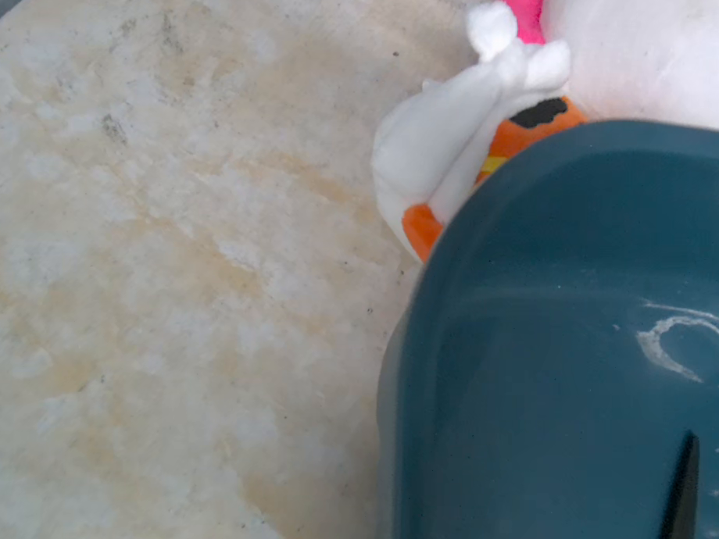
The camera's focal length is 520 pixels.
<question>Does the camera see point 180,475 from a shorter distance than point 398,50?</question>
<answer>Yes</answer>
<question>Find the distance between point 266,366 and the camera.</question>
<answer>19cm</answer>
<question>Estimate depth: the bench at 11,359.</question>
<answer>19cm</answer>
<question>What is the distance between the camera and point 173,369?</question>
<answer>19cm</answer>
<question>Work out how far point 85,415 is from the camera's viewpoint.</question>
<answer>18cm</answer>
<question>How much distance lies between the bench at 11,359 and point 173,369, point to point?</question>
<answer>5cm</answer>
<question>Depth estimate for point 83,361, please.</question>
<answer>19cm</answer>
